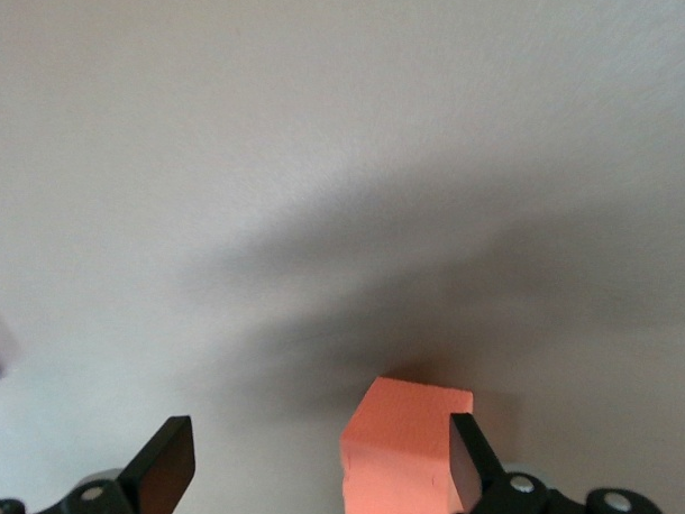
> What's the range from the camera to the point at 339,186? [cm] Reply in plain English.
Around 24.5 centimetres.
> camera to the point at 529,347 distance pls
[cm] Reply in plain English.
22.6 centimetres, roughly.
> Camera-wise, the point at 498,297 or the point at 215,440, which is closer? Reply in plain English.
the point at 498,297
> How far does the camera sit from the point at 613,388? [cm] Reply in plain English.
21.5 centimetres.
> Work out which of the point at 312,30 and the point at 3,245 is closer to the camera. Reply in plain English.
The point at 312,30, it seems.
